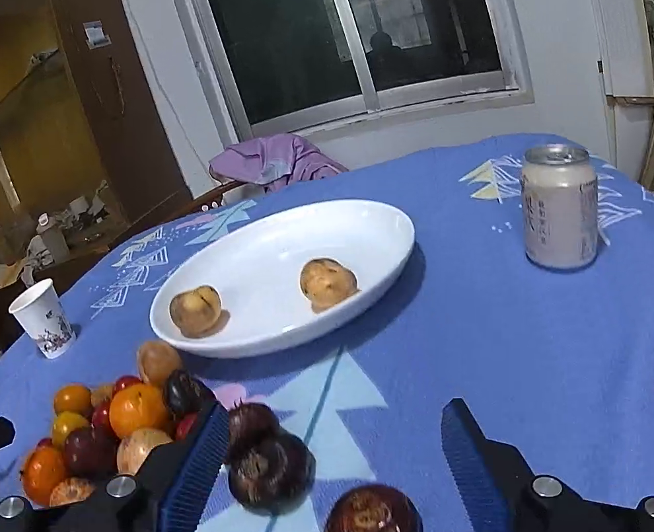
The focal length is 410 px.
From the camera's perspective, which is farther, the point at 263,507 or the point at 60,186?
the point at 60,186

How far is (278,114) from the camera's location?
1.599 meters

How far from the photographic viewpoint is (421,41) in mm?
1326

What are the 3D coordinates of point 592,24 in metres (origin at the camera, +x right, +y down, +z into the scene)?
(0.907, -0.871, 1.009)

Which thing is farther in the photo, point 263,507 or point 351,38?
point 351,38

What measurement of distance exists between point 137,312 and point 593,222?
48.9 cm

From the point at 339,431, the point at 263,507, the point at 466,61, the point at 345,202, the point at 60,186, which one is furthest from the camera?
the point at 60,186

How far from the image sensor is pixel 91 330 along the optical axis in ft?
1.532

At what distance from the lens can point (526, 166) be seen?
281 millimetres

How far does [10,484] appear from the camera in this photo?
23.8 cm

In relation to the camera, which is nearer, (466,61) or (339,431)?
(339,431)

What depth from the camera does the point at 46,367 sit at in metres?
0.413

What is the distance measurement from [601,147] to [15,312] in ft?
5.602

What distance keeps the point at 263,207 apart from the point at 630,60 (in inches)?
54.64

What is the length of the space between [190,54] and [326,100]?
1.877 feet

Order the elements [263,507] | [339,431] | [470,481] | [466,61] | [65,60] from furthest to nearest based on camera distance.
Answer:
1. [466,61]
2. [65,60]
3. [339,431]
4. [263,507]
5. [470,481]

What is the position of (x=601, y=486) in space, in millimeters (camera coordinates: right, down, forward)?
(126, 98, 134)

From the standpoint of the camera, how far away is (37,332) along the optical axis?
1.345 ft

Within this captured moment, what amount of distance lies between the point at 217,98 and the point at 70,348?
52.32 inches

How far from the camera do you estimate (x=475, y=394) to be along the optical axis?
216 millimetres

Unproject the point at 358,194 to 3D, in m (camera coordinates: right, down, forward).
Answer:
(0.044, -0.100, 0.566)

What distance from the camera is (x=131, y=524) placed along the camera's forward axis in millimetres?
63

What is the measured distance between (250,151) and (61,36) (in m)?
0.801
